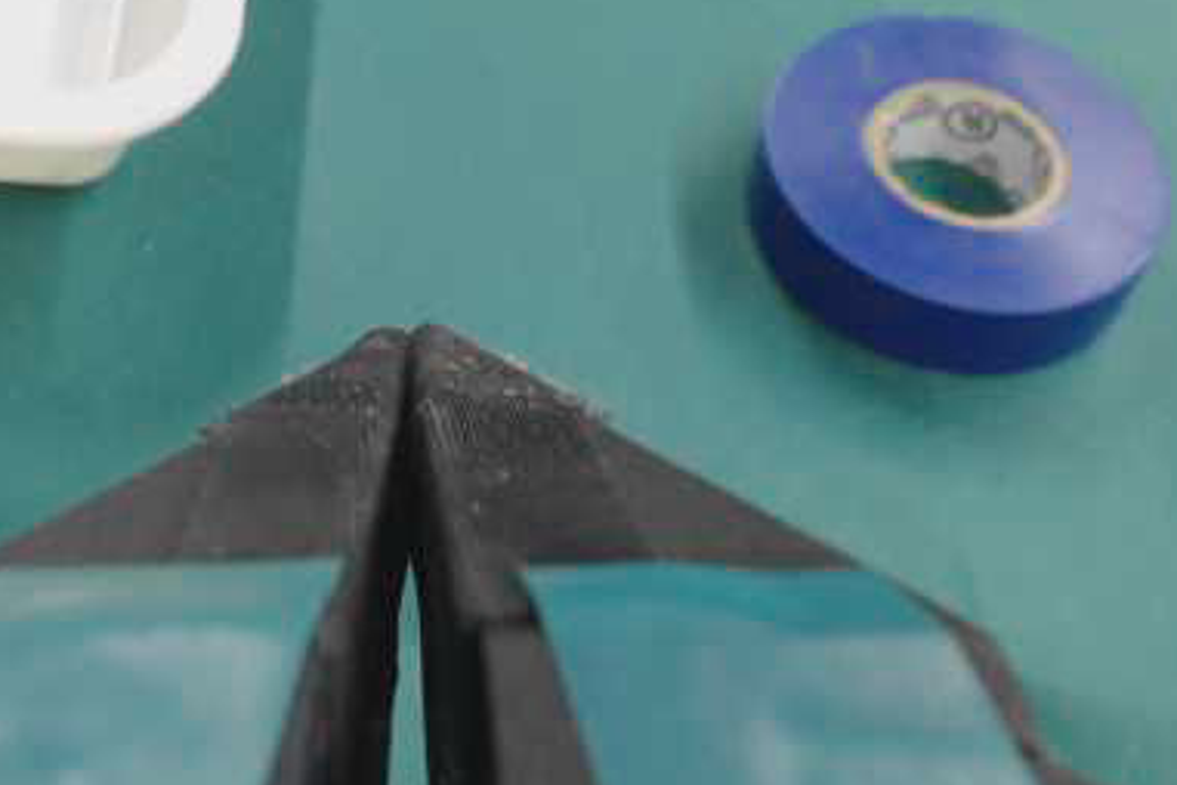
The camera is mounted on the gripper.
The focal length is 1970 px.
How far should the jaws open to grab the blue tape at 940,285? 2.7 in.
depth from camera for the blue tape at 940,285 12.7 in.
